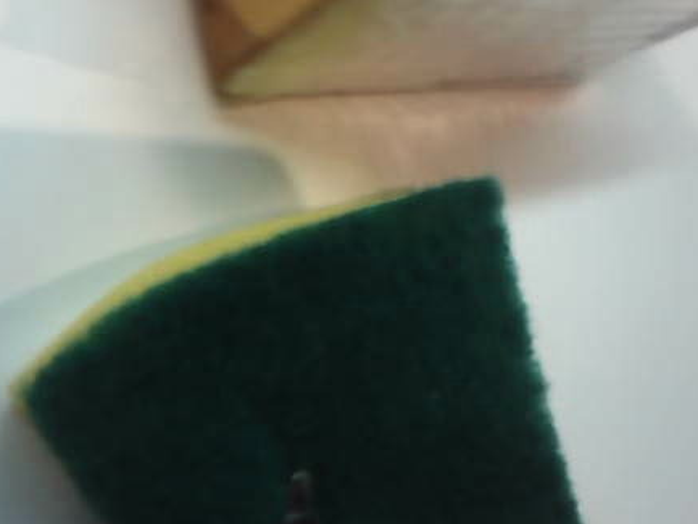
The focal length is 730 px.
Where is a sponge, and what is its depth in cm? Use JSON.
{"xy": [345, 345], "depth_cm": 9.4}
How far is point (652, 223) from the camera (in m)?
0.172
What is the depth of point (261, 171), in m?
0.117
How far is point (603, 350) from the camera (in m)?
0.155
